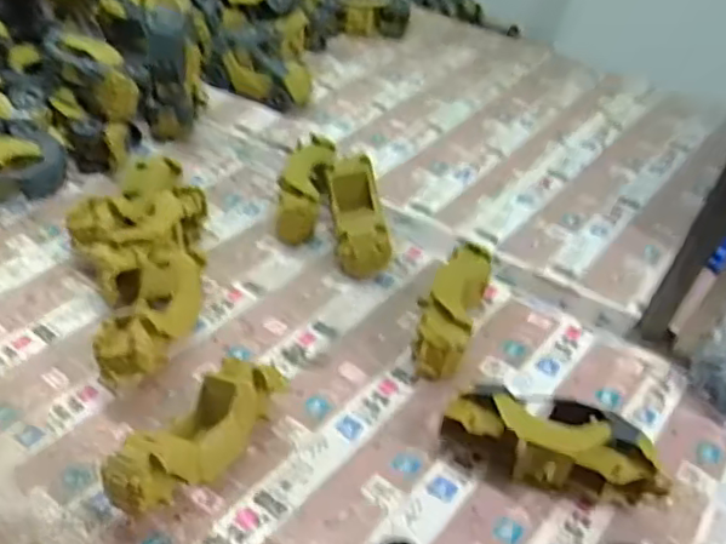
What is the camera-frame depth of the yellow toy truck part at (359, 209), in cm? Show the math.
Edge pixels: (351, 153), (369, 279)
True size across the view ≈ 14.0 cm
Apparent size = √((369 - 351)² + (279 - 153)²) = 127 px
Focal length ≈ 730 px
Distance from the camera = focal length · true size / apparent size = 730 · 14.0 / 127 = 80.5 cm
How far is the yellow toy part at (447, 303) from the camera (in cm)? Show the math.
Edge pixels: (474, 243), (424, 378)
True size across the view ≈ 13.9 cm
Apparent size = √((474 - 424)² + (378 - 243)²) = 144 px
Distance from the camera = focal length · true size / apparent size = 730 · 13.9 / 144 = 70.5 cm
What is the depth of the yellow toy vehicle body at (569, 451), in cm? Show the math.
Edge pixels: (442, 429), (670, 480)
True size across the view ≈ 18.7 cm
Apparent size = √((670 - 442)² + (480 - 429)²) = 234 px
Distance from the camera = focal length · true size / apparent size = 730 · 18.7 / 234 = 58.3 cm
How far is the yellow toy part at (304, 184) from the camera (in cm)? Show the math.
Edge pixels: (314, 135), (289, 245)
True size across the view ≈ 13.0 cm
Apparent size = √((314 - 289)² + (245 - 135)²) = 113 px
Distance from the camera = focal length · true size / apparent size = 730 · 13.0 / 113 = 84.0 cm
